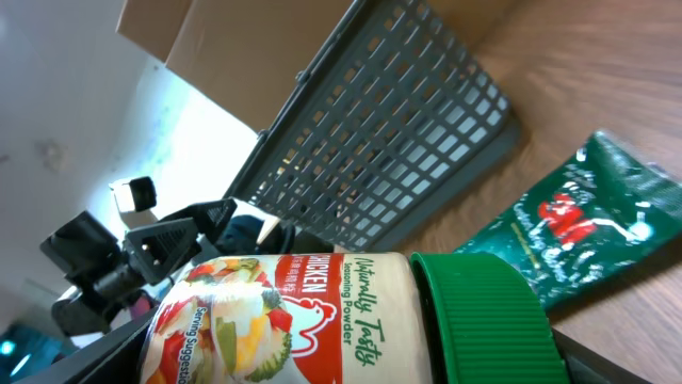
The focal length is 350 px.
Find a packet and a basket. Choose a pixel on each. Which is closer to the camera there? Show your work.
Packet: at (598, 214), depth ≈ 28.4 cm
Basket: at (394, 126), depth ≈ 44.5 cm
Compare the depths: 28.4 < 44.5
Closer to the camera: packet
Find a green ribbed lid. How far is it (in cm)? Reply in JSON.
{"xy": [491, 334], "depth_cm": 7.1}
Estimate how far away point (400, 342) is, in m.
0.071
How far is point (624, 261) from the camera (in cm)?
24.9
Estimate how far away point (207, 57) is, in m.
0.868
